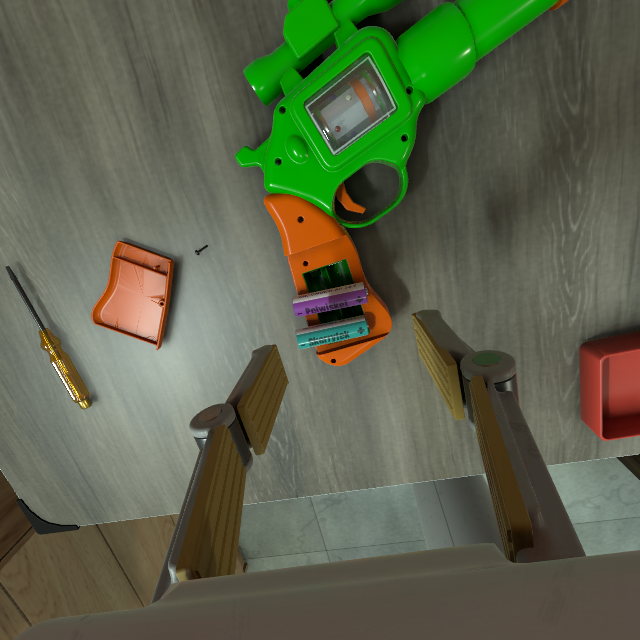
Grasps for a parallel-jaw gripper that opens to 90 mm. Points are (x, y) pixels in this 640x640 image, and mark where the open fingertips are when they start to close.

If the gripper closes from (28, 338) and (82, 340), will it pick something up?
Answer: Yes

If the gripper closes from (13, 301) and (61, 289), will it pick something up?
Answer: No

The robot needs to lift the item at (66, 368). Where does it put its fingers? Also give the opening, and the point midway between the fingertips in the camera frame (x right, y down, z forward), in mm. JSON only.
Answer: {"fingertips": [[35, 344], [71, 334]], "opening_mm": 35, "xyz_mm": [-223, 16, 294]}

